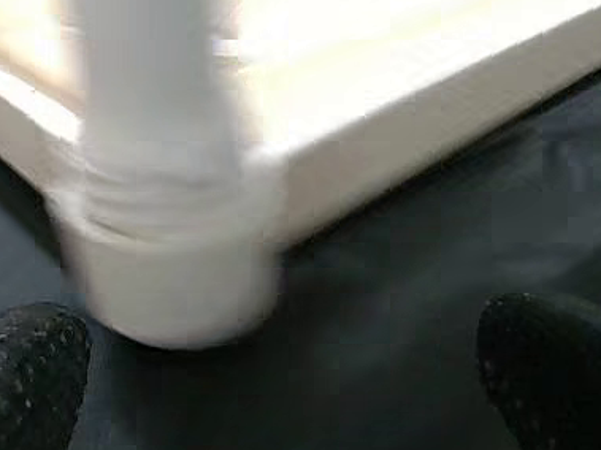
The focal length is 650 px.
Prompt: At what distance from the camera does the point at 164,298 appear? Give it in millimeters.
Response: Roughly 151 millimeters.

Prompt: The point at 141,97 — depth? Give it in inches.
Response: Roughly 4.9 inches.

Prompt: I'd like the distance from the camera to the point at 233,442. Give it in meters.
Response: Roughly 0.147 meters.

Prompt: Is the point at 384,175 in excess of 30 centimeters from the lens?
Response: No.

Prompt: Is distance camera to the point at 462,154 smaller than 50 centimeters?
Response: Yes.

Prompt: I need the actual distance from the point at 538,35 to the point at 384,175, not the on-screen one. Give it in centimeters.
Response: Roughly 7.7 centimeters.

